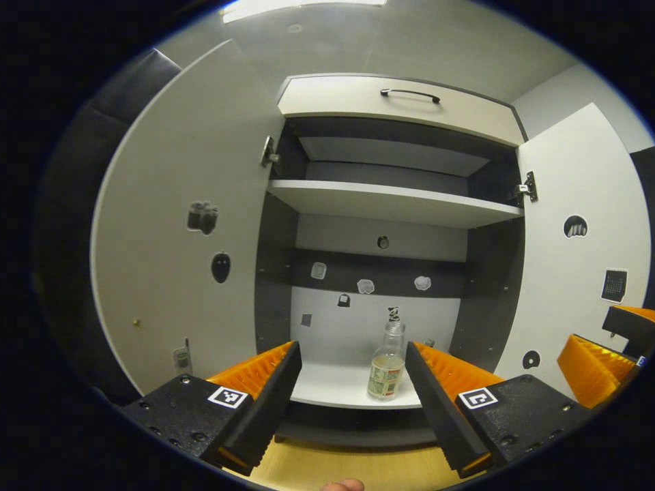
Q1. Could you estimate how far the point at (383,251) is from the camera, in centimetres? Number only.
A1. 55.6

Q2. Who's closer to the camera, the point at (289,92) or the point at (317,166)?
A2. point at (289,92)

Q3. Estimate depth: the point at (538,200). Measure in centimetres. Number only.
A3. 22.2

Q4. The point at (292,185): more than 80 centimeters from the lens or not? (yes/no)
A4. no

